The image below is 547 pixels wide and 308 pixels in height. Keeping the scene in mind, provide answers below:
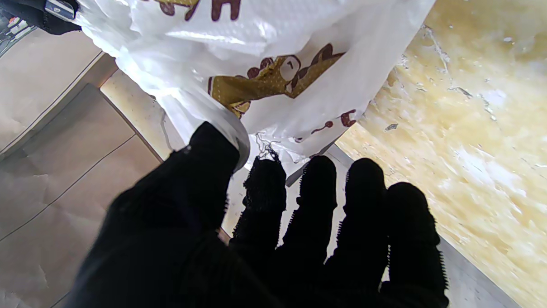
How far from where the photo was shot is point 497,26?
0.144 meters

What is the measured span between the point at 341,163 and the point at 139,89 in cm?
60.9

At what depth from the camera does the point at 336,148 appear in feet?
1.963

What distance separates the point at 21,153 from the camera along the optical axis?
2.215 ft

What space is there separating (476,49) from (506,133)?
7.8cm

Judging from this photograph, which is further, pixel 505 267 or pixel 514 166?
pixel 505 267

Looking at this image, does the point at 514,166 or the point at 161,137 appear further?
the point at 161,137

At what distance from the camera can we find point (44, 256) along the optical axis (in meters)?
0.551

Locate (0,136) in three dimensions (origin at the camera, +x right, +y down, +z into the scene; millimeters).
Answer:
(-782, -50, 690)

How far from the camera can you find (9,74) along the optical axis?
70.2cm

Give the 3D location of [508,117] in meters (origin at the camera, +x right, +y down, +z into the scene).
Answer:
(0.174, -0.027, 0.182)

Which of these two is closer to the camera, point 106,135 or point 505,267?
point 505,267

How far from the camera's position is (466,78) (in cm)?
18.5

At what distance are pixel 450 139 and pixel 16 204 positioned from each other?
36.27 inches

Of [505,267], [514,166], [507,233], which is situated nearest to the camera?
[514,166]

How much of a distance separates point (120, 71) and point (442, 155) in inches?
32.80

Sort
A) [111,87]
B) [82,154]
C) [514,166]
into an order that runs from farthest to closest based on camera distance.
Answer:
[111,87] → [82,154] → [514,166]

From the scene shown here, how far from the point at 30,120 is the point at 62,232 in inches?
14.42

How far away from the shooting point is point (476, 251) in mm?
408

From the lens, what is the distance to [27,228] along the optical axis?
1.910ft

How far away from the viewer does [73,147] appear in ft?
2.189

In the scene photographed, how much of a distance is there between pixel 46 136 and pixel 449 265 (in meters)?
1.077

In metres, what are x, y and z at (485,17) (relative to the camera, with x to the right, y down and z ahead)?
(0.125, -0.081, 0.145)
